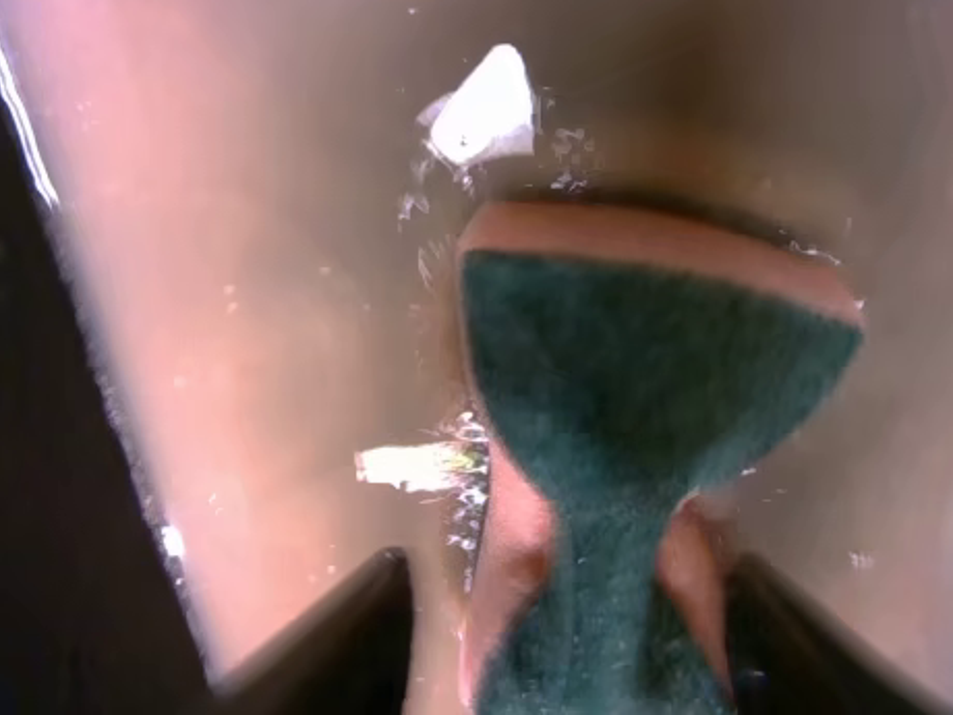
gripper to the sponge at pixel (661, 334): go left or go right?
Right
